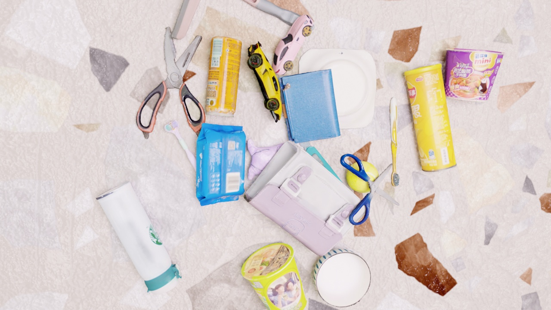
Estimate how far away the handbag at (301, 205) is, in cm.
75.9
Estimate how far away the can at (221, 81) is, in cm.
75.2
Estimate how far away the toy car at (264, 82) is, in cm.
75.8
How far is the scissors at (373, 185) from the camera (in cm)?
76.0
